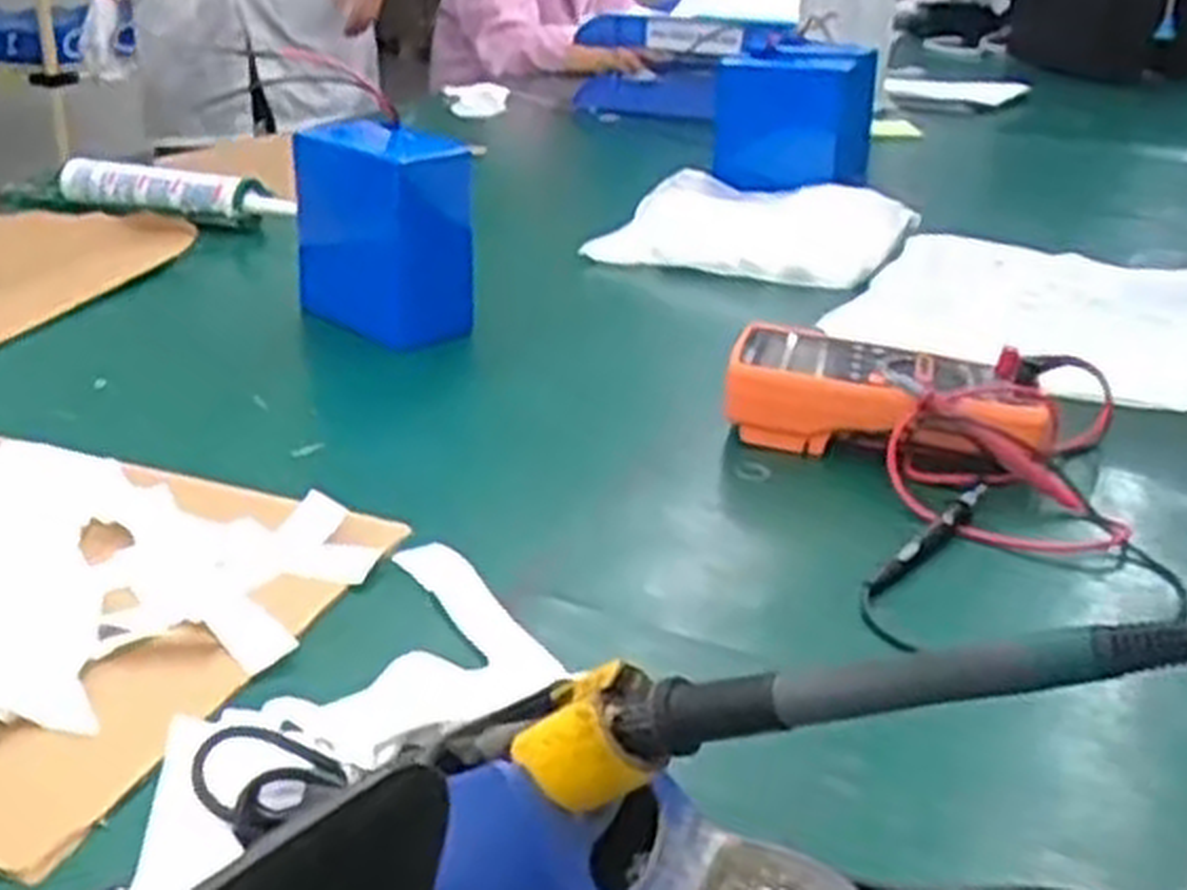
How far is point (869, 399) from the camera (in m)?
0.726
